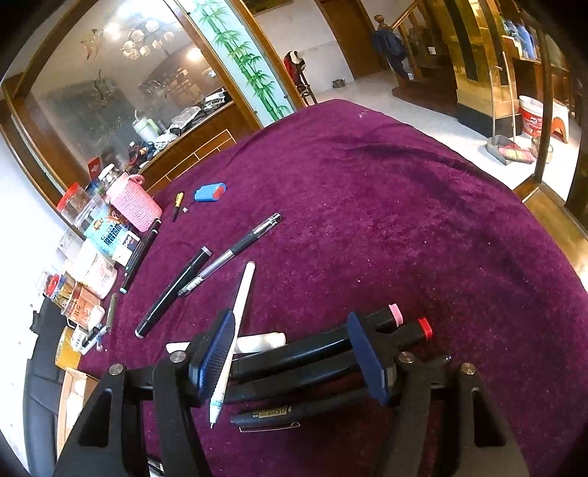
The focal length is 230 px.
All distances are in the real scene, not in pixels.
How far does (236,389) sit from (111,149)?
62.60 inches

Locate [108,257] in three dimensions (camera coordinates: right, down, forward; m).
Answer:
(-0.437, 0.011, 0.413)

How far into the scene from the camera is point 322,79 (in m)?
3.259

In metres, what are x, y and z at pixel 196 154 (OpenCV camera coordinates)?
(-0.478, -0.500, 1.001)

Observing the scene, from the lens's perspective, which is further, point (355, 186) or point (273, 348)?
point (355, 186)

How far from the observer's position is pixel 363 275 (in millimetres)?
157

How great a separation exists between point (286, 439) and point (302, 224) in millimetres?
186

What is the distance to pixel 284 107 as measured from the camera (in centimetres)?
107.8

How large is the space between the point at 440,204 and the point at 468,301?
89mm

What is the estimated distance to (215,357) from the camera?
0.267 feet

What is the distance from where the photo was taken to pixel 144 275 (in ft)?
1.079

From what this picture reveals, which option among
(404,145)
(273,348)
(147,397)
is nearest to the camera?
(147,397)

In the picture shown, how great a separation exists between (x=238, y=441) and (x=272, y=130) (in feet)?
1.819

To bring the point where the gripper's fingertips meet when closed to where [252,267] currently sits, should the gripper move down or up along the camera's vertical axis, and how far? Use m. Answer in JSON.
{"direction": "up", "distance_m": 0.022}

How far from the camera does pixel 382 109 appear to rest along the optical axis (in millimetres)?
2048

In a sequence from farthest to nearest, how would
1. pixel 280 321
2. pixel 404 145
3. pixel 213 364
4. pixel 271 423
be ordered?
pixel 404 145, pixel 280 321, pixel 271 423, pixel 213 364

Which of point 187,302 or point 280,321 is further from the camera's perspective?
point 187,302

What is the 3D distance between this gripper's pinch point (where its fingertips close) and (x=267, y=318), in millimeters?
49

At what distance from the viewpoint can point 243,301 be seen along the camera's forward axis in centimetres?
17.9

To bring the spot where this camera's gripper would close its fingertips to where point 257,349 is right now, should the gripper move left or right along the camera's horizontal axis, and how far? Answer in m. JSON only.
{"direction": "left", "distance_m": 0.024}

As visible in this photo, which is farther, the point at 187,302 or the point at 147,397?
the point at 187,302

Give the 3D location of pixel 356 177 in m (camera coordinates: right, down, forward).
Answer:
(0.072, -0.082, 0.231)

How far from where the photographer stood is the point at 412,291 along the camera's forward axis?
5.18 inches

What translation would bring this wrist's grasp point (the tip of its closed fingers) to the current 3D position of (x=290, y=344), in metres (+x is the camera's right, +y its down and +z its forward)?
(-0.001, 0.021, 0.005)

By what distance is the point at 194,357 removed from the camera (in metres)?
0.074

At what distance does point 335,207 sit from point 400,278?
10.2 centimetres

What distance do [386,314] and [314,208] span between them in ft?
0.462
